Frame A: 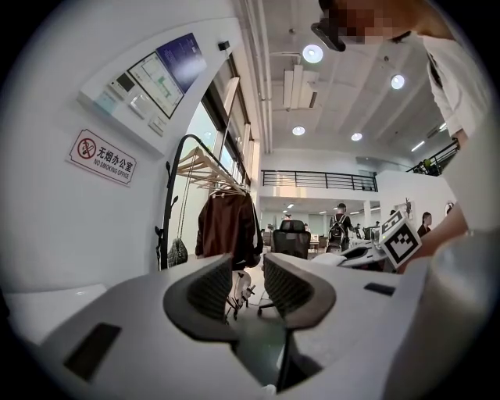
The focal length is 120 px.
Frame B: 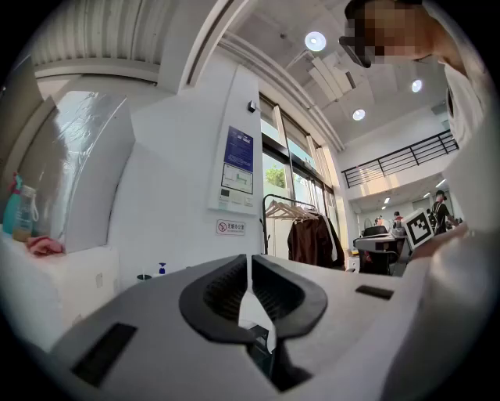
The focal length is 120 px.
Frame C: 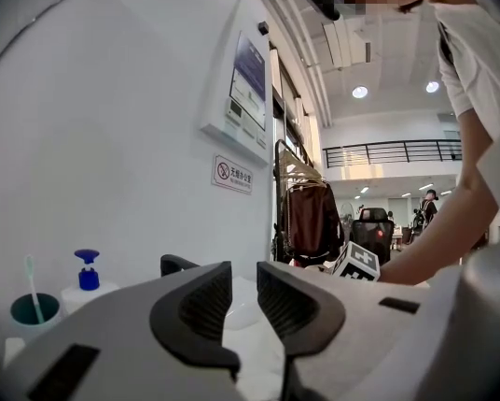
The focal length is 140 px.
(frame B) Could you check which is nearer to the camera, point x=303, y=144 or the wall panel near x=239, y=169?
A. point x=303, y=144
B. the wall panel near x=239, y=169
B
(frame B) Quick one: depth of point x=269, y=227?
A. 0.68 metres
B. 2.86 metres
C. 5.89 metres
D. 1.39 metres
D
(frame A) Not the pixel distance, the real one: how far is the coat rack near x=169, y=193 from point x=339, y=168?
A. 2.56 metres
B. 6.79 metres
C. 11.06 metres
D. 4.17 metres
B
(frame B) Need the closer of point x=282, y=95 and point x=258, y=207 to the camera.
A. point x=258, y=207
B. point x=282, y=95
A
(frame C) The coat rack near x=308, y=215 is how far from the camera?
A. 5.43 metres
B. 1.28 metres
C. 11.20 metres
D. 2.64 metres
B
